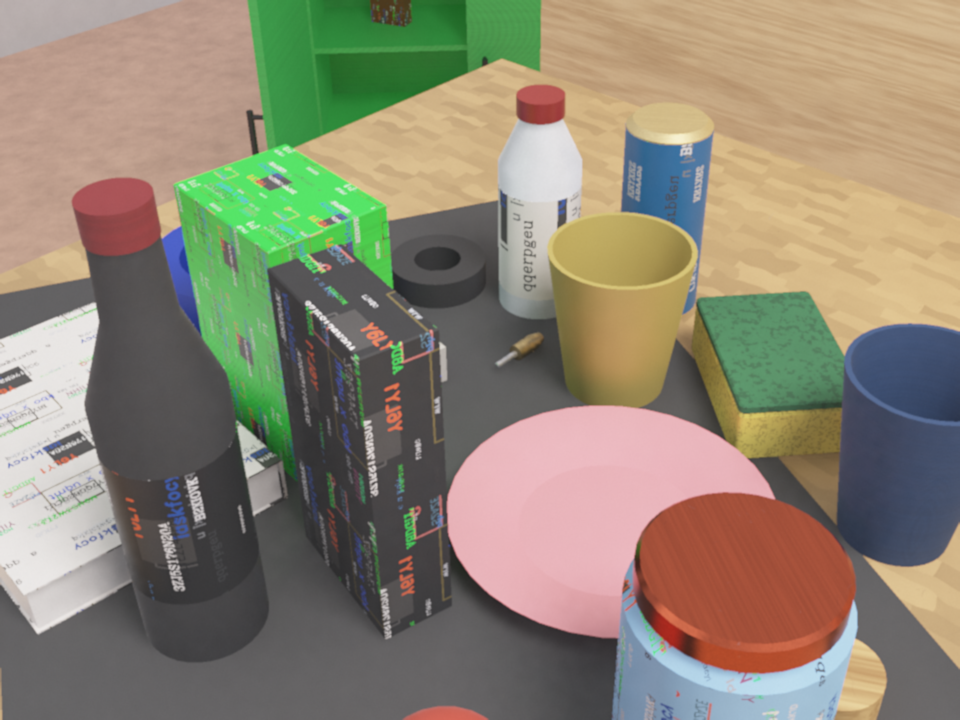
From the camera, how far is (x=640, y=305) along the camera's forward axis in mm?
647

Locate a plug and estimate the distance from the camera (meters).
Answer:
[522,348], 0.741 meters

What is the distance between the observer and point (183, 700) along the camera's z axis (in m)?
0.540

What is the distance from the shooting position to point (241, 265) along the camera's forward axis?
59.7 cm

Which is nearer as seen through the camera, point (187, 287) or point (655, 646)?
point (655, 646)

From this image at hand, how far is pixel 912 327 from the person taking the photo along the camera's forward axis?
59.1cm

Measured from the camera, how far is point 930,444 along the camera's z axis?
53.8 cm

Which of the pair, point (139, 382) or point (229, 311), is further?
point (229, 311)

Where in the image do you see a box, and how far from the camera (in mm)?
[366, 433], 490 mm

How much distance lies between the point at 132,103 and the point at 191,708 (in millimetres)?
2807

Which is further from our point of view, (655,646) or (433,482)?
(433,482)

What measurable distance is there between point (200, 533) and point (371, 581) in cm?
8.6

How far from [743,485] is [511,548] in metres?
0.129

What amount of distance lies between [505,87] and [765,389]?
52.6cm

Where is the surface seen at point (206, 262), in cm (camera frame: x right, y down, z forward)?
(-14.6, -5.2, 63.2)

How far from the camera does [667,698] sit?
0.424m

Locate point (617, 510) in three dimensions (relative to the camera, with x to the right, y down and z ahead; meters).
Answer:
(0.073, 0.080, 0.629)

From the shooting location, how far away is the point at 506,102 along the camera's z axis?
3.479ft

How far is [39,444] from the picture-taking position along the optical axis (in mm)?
645
